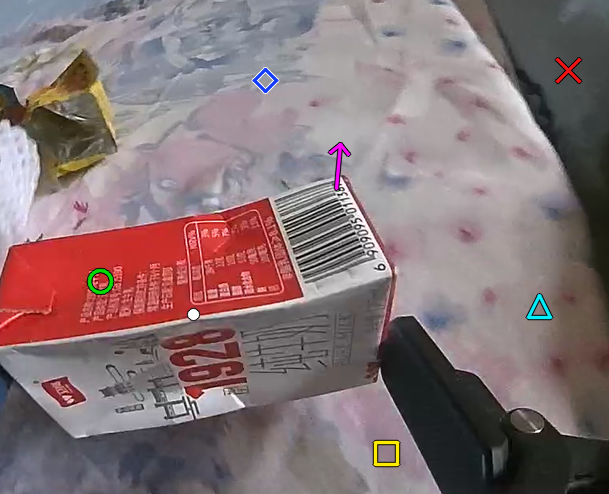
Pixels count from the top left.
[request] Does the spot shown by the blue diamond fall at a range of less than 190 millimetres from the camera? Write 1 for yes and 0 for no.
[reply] 0
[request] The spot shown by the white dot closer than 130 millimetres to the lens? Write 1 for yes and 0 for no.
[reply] 1
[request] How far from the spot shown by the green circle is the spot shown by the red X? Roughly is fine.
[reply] The actual distance between the spot shown by the red X and the spot shown by the green circle is close to 252 millimetres.
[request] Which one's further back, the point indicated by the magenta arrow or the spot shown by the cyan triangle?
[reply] Ranking the point indicated by the magenta arrow and the spot shown by the cyan triangle by depth, the farther comes out as the point indicated by the magenta arrow.
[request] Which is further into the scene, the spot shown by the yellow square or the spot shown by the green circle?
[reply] Given the spot shown by the yellow square and the spot shown by the green circle, the farther one from the lens is the spot shown by the yellow square.
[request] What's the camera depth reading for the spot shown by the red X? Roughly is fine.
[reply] The spot shown by the red X sits 231 millimetres from the camera.
